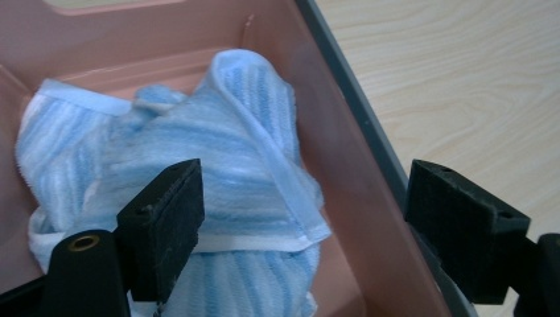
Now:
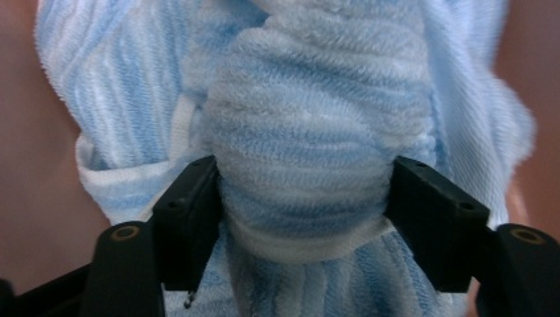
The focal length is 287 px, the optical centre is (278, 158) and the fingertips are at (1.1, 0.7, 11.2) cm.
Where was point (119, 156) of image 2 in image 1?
[64, 223]
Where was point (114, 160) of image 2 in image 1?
[59, 226]
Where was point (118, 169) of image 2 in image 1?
[61, 232]
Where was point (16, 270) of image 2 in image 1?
out of view
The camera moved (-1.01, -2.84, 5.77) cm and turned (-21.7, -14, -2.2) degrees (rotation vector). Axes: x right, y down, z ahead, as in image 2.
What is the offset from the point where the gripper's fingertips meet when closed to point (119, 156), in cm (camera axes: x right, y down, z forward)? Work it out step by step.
In image 1: (64, 223)
Lens distortion: small
With the camera's turn undone = (64, 223) rotated by (21.7, 14, 2.2) degrees = (159, 105)
Disparity in y = 105 - 156 = -51 px
Pixels from centre = 105 - 158 = -53 px
Depth = (focal length · move down - pixels from centre · move ahead) / disparity = (287 · (-2.84) - (-53) · 5.77) / (-51) = (-815.08 - (-305.81)) / (-51) = -509.27 / (-51) = 10.0 cm
Right of the camera = (x - centre x) · depth / focal length = (119 - 278) · 10.0 / 287 = -5.5 cm
Down from the camera = (y - centre y) · depth / focal length = (156 - 158) · 10.0 / 287 = -0.1 cm
From the fingertips = (right, down, depth) - fingertips = (-5.5, -0.1, 10.0) - (1.1, 0.7, 11.2) = (-6.6, -0.8, -1.2) cm
Between the fingers? no
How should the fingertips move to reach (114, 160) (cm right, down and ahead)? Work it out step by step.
In image 1: (59, 226)
Lens distortion: small
With the camera's turn undone = (59, 226) rotated by (21.7, 14, 2.2) degrees = (156, 108)
Disparity in y = 108 - 160 = -52 px
Pixels from centre = 108 - 158 = -50 px
Depth = (focal length · move down - pixels from centre · move ahead) / disparity = (287 · (-2.84) - (-50) · 5.77) / (-52) = (-815.08 - (-288.5)) / (-52) = -526.58 / (-52) = 10.1 cm
Right of the camera = (x - centre x) · depth / focal length = (114 - 278) · 10.1 / 287 = -5.8 cm
Down from the camera = (y - centre y) · depth / focal length = (160 - 158) · 10.1 / 287 = 0.1 cm
From the fingertips = (right, down, depth) - fingertips = (-5.8, 0.1, 10.1) - (1.1, 0.7, 11.2) = (-6.9, -0.6, -1.1) cm
Between the fingers? no
